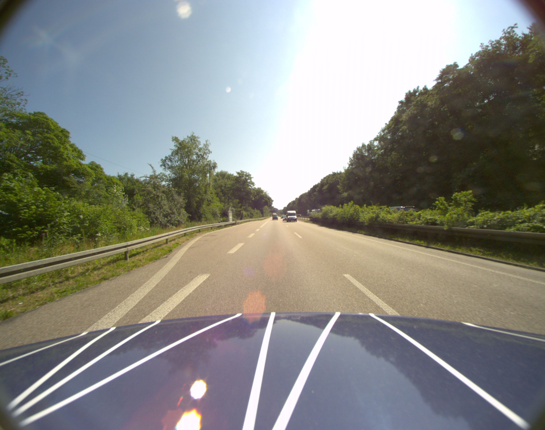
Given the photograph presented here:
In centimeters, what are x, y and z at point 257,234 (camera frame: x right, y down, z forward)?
(-138, 153, 1662)

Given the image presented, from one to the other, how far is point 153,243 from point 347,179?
4601 centimetres

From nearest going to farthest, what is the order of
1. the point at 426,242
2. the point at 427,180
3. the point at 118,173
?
the point at 426,242, the point at 427,180, the point at 118,173

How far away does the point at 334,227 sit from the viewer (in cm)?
2056

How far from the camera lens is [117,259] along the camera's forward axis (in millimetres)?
6819

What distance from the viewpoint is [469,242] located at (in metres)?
7.32

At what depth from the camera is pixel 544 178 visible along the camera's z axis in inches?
670

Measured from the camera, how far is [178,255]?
28.0ft

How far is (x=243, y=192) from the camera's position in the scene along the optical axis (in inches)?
1830

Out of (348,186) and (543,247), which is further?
(348,186)

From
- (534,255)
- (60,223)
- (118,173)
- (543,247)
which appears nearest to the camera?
(543,247)

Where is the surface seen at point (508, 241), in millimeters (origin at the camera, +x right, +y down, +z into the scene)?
(6998, 716, 5688)

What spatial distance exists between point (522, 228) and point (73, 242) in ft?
48.4

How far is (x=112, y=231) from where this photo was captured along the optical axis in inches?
333

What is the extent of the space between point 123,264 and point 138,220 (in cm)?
688

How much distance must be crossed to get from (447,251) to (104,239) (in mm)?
13770

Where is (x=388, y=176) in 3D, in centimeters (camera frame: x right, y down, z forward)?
(2404, -841, 4008)

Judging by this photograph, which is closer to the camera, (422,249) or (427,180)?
(422,249)

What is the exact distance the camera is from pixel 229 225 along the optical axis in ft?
100

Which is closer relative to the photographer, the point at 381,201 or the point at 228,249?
the point at 228,249

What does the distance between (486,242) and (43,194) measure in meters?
14.6

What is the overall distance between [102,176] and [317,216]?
28778 millimetres

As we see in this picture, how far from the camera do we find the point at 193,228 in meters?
18.7
